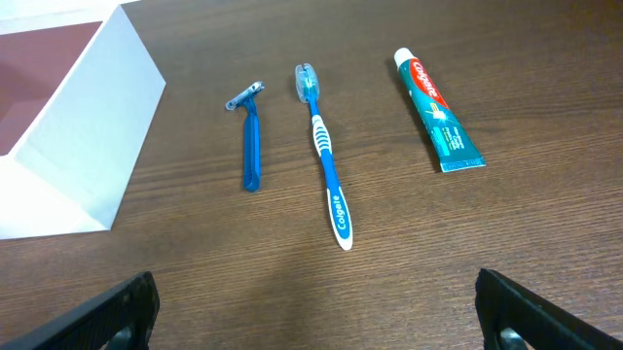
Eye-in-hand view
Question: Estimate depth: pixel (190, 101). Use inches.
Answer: Somewhere near 14 in.

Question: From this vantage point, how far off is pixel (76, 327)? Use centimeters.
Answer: Approximately 6 cm.

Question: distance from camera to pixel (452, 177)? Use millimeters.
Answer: Estimated at 243 mm.

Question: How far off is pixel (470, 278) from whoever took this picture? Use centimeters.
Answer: 20 cm.

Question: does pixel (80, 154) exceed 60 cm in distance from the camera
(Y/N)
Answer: N

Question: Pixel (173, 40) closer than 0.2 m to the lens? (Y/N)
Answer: N

